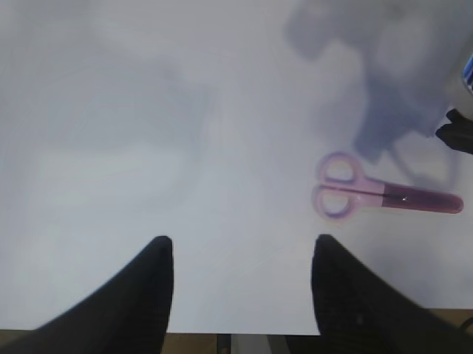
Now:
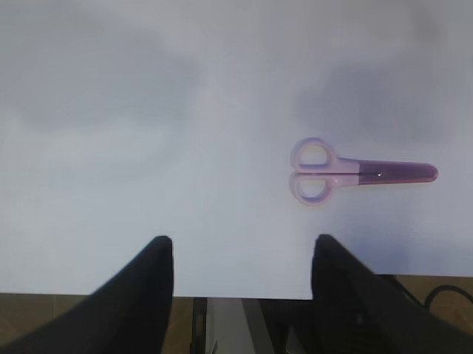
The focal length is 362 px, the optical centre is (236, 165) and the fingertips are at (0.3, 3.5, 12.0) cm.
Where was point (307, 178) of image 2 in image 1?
[330, 193]
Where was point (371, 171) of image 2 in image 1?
[396, 194]
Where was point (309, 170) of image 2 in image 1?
[333, 185]
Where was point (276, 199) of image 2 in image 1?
[299, 215]
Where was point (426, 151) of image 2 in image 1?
[452, 183]
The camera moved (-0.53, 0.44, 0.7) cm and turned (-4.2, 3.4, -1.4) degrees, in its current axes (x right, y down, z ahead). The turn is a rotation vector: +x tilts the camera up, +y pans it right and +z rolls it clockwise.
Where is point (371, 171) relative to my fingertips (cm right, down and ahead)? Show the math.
Match in image 1: (396, 194)
Lens distortion: small
Corrected for the turn = (396, 194) rotated by (4.2, -3.4, 1.4) degrees = (370, 171)
Parallax in x = 370 - 371 = -1 px, too small to triangulate
Depth by eye ≈ 30.1 cm
Right of the camera ≈ 11.1 cm
Down from the camera ≈ 0.6 cm
From the fingertips = (right, down, depth) - fingertips = (11.1, 0.6, 30.1) - (0.3, 3.5, 12.0) = (10.8, -2.9, 18.1) cm
Between the fingers? no
